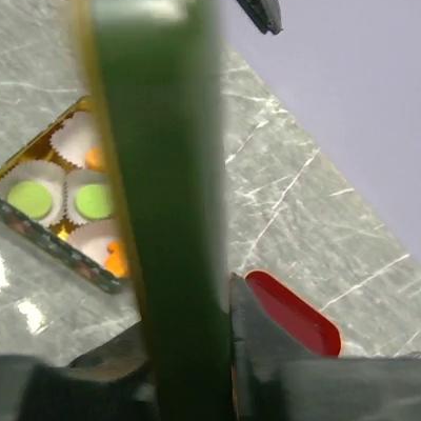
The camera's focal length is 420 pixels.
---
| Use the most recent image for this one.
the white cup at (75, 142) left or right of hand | left |
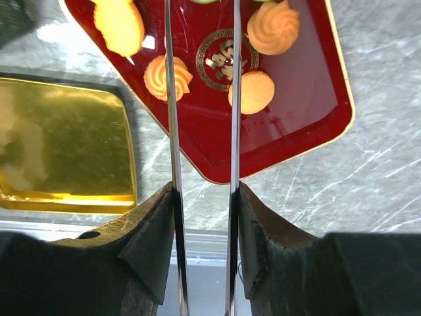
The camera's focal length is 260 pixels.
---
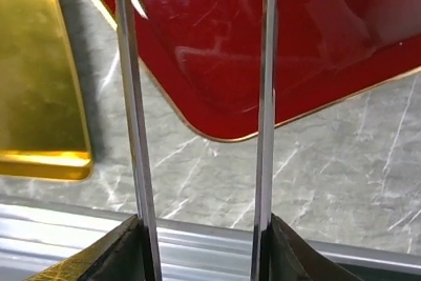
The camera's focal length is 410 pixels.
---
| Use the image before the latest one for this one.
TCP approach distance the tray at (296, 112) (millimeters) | 122 |
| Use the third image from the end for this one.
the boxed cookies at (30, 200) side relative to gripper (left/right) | left |
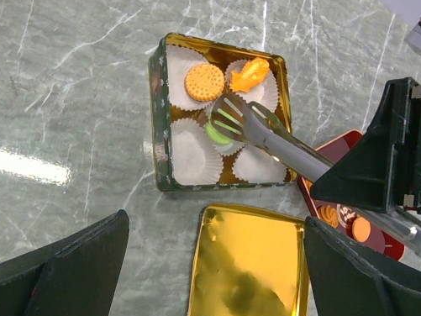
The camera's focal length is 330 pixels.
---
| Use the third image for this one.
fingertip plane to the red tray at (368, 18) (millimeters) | 112 |
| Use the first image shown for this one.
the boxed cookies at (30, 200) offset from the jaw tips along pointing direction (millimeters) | 232 |
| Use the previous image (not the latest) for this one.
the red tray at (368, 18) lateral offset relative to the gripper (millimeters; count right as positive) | 80 |
